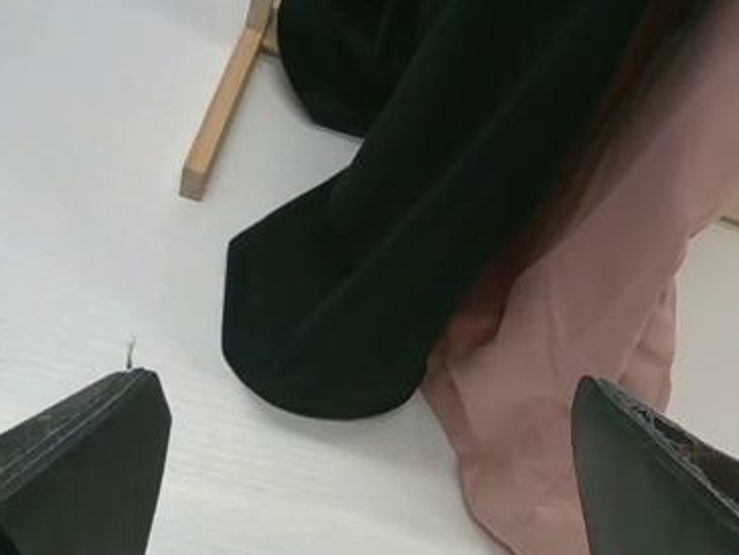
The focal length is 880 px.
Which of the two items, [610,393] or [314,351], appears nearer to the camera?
[610,393]

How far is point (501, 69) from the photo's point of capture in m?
0.295

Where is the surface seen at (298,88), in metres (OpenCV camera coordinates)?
(-0.042, -0.114, 0.534)

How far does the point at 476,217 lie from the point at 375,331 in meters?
0.083

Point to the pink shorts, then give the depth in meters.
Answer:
[719,142], 0.262 meters

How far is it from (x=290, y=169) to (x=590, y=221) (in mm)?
257

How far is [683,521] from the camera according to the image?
89mm

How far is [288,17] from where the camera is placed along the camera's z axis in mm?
524

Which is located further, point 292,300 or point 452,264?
point 292,300

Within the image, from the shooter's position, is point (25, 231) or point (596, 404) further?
point (25, 231)

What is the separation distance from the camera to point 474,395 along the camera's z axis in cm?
39.9

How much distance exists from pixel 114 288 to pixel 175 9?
0.699 ft

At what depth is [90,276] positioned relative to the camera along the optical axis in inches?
17.30

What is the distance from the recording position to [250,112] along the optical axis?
1.742ft

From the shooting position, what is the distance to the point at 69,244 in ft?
1.467

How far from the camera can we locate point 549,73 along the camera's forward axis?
27.4 centimetres

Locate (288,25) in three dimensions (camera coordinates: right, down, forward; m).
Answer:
(-0.048, -0.149, 0.525)

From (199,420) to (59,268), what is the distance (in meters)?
0.105

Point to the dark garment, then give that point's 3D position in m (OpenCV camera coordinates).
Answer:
[474, 102], at (0.037, -0.062, 0.310)
